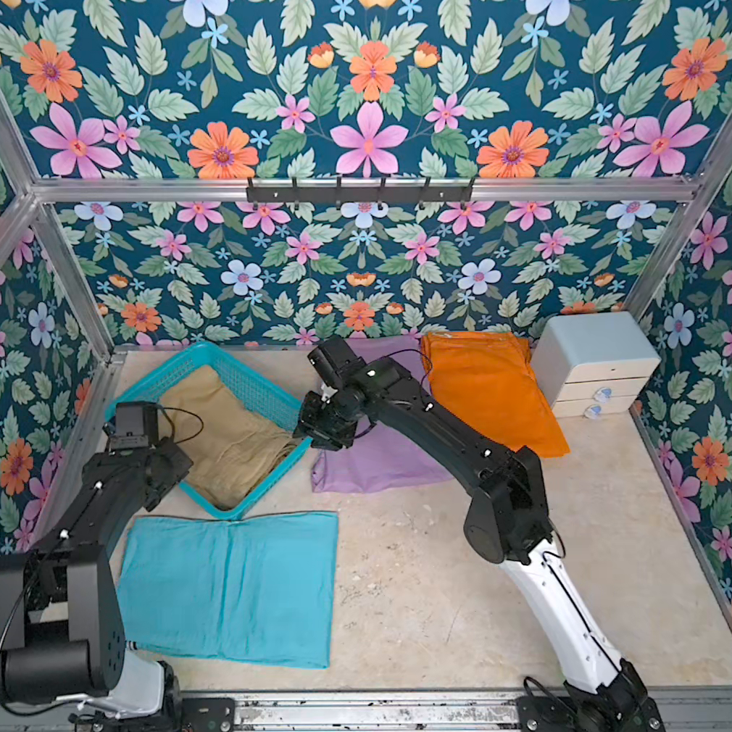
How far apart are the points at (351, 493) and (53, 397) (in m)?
0.635
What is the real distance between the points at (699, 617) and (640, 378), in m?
0.429
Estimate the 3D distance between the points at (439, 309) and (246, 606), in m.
0.736
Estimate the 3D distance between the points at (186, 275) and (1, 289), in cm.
34.1
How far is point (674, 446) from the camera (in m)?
1.057
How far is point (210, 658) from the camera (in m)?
0.807
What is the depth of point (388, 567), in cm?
90.5
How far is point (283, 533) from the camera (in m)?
0.925
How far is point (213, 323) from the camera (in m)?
1.216
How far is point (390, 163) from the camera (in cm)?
93.2
